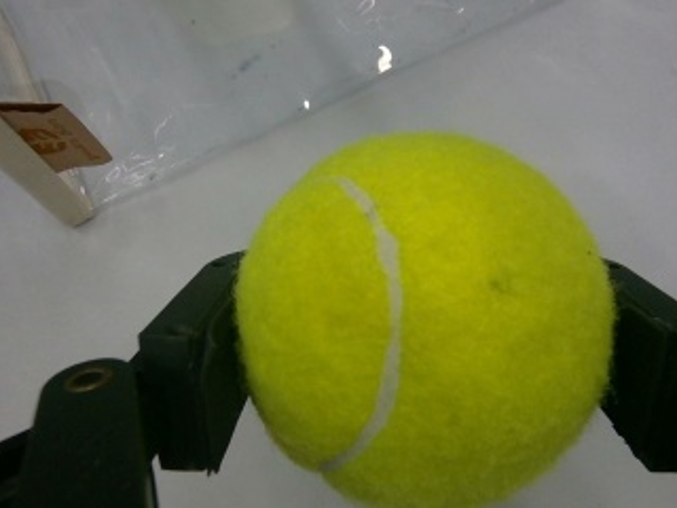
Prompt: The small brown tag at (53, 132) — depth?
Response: 13.9 cm

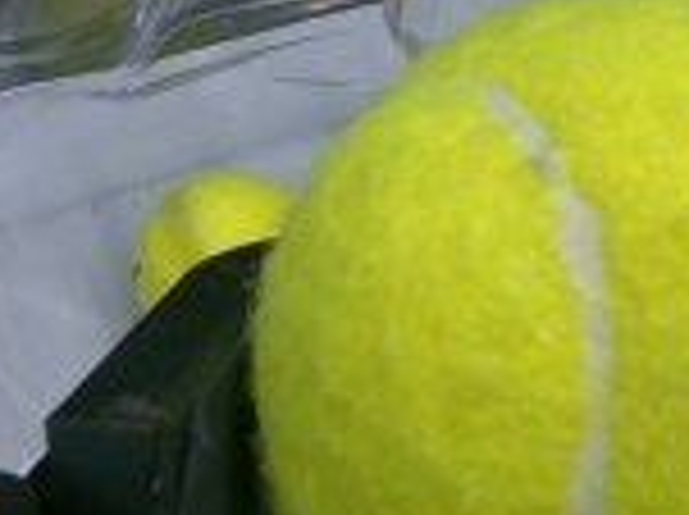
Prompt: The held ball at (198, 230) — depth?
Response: 34.3 cm

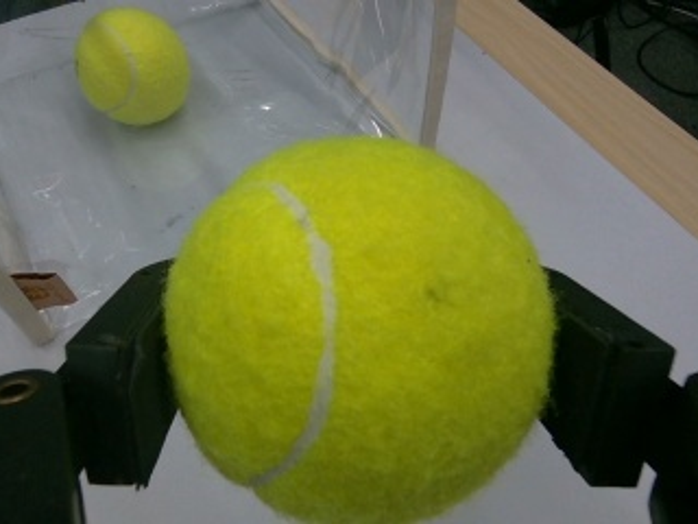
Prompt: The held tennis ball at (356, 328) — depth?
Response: 6.2 cm

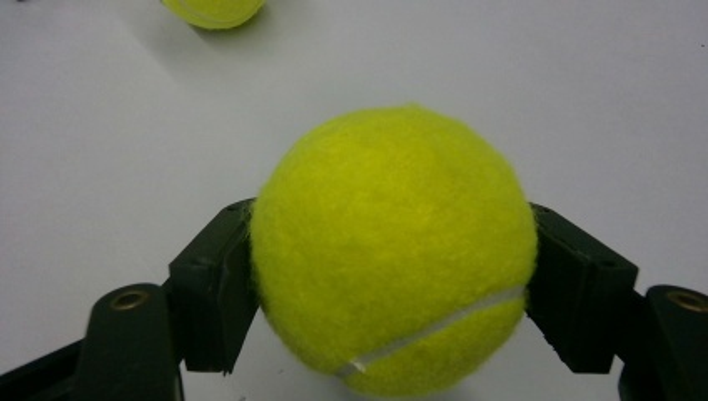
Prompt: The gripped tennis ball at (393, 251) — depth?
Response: 6.7 cm

